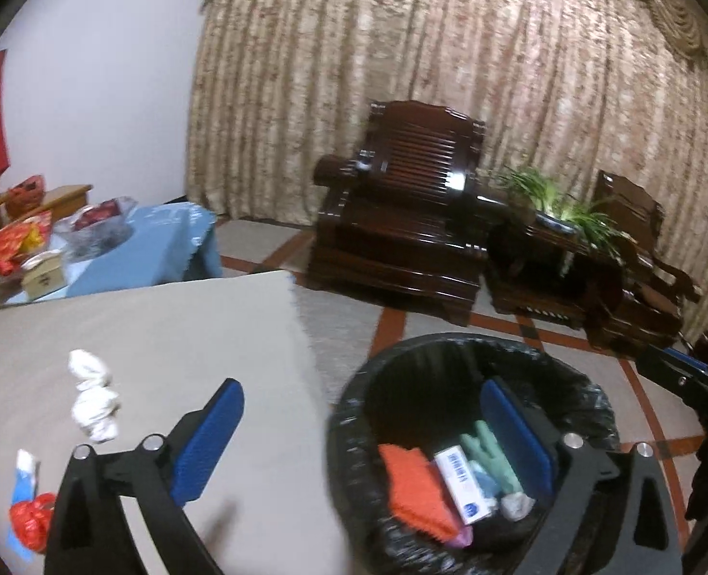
From the viewpoint of this photo, pixel (386, 228) is 125 cm away.
From the viewpoint of this photo, pixel (440, 106) is 151 cm away.
By my estimate, pixel (242, 352) is 35 cm from the camera.
The estimated depth of pixel (581, 335) from the camera is 130 cm.
